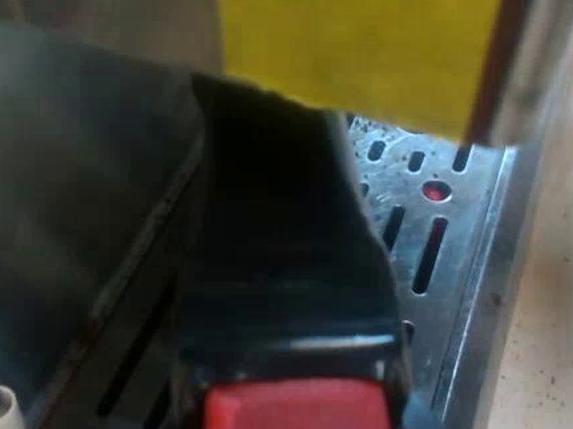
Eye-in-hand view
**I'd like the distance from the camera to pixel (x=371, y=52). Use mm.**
70 millimeters

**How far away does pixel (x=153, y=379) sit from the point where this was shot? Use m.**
0.249 meters

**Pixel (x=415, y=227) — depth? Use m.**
0.294 meters

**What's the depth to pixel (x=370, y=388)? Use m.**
0.091 meters

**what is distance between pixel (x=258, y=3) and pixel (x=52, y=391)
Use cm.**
20.0 centimeters

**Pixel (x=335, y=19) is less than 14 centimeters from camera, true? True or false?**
true

